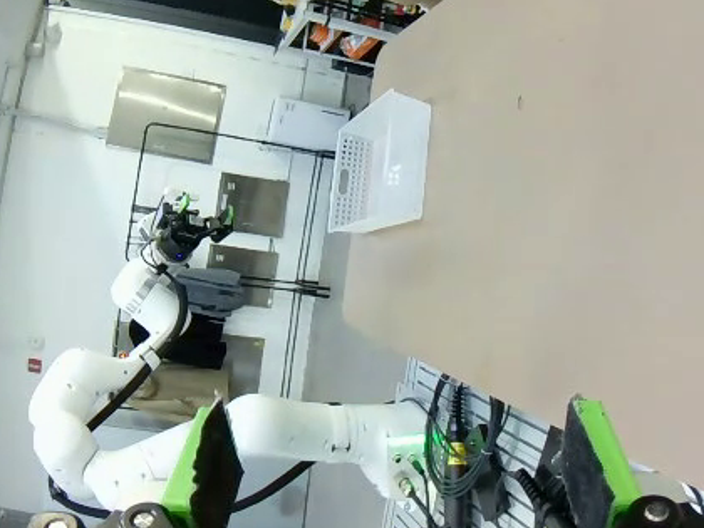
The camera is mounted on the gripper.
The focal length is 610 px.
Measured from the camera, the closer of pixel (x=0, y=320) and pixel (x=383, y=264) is pixel (x=383, y=264).
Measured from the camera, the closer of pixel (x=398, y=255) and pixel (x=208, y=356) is pixel (x=398, y=255).
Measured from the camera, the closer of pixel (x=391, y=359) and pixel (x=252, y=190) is pixel (x=391, y=359).
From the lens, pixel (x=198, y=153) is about 4.07 meters away.
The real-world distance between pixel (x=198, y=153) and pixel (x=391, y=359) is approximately 2.04 meters.
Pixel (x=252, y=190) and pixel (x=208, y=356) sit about 1.18 meters from each other.
